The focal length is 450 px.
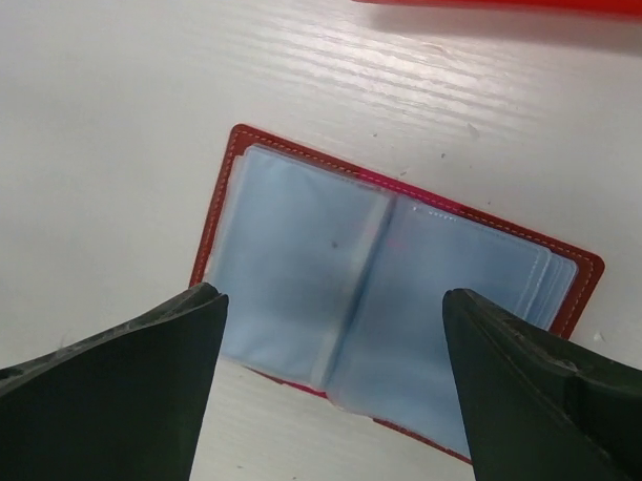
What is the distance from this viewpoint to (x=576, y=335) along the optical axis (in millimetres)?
178

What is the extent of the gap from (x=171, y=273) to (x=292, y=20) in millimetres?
127

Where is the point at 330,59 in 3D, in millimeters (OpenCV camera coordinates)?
(4, -73, 183)

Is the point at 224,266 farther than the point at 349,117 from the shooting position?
Yes

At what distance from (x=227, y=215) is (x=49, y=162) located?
101 millimetres

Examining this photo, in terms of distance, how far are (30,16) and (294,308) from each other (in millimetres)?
183

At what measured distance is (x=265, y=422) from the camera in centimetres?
22.3

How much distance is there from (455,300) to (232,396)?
0.450 feet

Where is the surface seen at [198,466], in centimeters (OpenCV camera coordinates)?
(-6.4, 11.9, 23.9)

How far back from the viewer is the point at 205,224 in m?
0.21

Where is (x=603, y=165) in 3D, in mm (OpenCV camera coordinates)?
(106, -28, 165)

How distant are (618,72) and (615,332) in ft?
0.33

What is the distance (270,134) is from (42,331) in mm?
168

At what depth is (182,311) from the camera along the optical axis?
0.12 metres

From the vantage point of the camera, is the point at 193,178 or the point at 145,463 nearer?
the point at 145,463

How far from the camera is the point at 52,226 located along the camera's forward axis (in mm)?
233

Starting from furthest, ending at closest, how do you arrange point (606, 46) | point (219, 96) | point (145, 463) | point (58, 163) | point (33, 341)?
point (33, 341)
point (58, 163)
point (219, 96)
point (606, 46)
point (145, 463)

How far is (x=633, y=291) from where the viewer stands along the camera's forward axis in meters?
0.17

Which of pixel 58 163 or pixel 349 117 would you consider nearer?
pixel 349 117

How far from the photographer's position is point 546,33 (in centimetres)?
16.2

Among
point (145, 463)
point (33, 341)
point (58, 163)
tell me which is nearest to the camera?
point (145, 463)

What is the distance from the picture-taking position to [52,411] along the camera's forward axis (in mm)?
63

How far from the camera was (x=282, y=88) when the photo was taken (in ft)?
0.62
